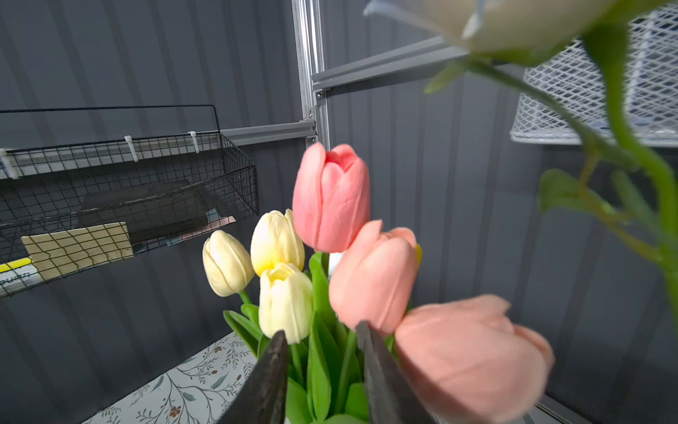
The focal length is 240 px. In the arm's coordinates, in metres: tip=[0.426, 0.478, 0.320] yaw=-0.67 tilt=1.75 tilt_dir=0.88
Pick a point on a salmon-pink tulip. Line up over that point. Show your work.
Salmon-pink tulip: at (330, 202)
Spot straight below the gripper: (330, 343)
Gap right in the picture ≈ 0.003 m
Gap up in the picture ≈ 0.005 m
Picture right, in the arm's axes = (cos(yaw), sin(yaw)) = (cos(-0.67), sin(-0.67)) = (0.784, -0.621)
Picture up, in the arm's axes = (-sin(yaw), cos(yaw)) = (0.621, 0.784)
Move = gap right × picture right + gap up × picture up = 0.003 × (0.784, -0.621) + 0.005 × (0.621, 0.784) = (0.005, 0.002) m
New position = tip + move = (0.426, 0.478) + (0.005, 0.002) = (0.431, 0.480) m
Length of the move = √(0.005² + 0.002²) = 0.005 m
Lined up before moving (within 0.02 m)? 0.005 < 0.02, so yes
